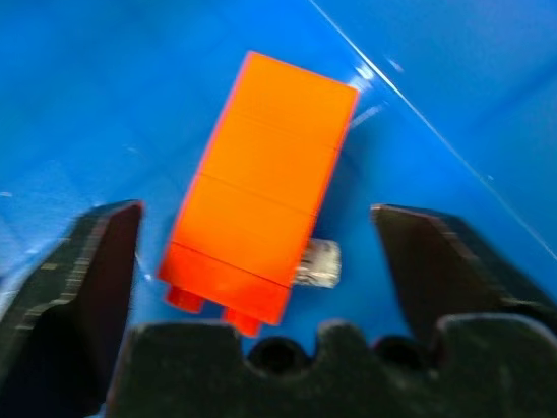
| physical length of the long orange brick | 6.6cm |
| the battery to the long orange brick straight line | 2.9cm |
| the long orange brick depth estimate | 10.1cm |
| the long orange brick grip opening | 3.2cm |
